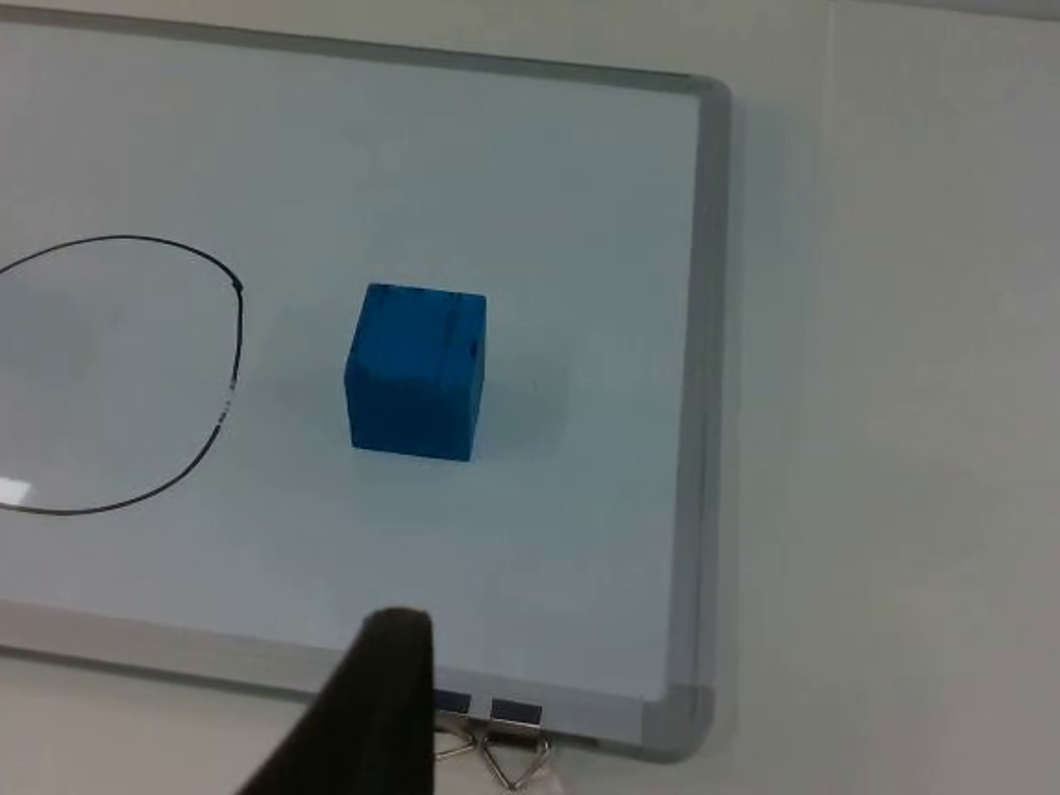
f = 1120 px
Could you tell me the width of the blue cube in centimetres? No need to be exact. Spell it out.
five centimetres
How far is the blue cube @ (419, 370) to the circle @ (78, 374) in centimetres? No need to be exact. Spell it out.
seventeen centimetres
